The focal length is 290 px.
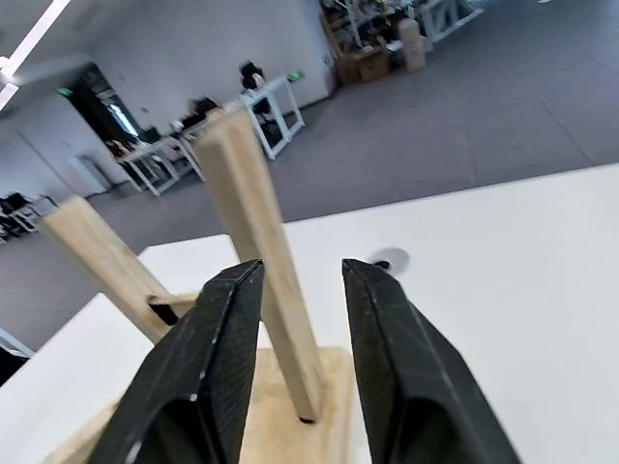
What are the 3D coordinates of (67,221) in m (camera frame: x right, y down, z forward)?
(-0.185, -0.022, 0.227)

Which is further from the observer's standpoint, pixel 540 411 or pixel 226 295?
pixel 540 411

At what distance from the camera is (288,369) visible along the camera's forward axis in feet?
0.697

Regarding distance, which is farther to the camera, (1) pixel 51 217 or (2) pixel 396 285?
(1) pixel 51 217

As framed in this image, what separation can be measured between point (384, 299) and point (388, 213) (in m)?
0.423

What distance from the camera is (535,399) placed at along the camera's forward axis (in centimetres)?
21.1

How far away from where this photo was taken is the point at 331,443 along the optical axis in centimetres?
22.4

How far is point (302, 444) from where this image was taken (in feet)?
0.751

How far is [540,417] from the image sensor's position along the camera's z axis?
7.94 inches

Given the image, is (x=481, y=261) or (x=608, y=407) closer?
(x=608, y=407)

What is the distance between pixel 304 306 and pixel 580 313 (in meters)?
0.232

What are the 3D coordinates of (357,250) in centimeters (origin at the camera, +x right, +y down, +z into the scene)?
(7.4, 0.1, 43.0)

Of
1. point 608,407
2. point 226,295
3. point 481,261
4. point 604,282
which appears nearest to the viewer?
point 226,295

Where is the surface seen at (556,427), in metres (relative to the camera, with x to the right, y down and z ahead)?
(0.167, 0.118, 0.193)

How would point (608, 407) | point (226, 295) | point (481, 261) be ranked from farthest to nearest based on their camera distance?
1. point (481, 261)
2. point (608, 407)
3. point (226, 295)

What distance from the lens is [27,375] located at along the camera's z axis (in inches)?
21.84

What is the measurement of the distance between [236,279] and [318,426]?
211mm

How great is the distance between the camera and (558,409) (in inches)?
7.90

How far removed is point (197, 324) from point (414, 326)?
46 mm

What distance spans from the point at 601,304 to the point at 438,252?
151 millimetres

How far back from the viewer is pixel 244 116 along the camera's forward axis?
0.137m

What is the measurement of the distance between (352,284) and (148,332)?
238mm

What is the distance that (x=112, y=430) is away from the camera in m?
0.048
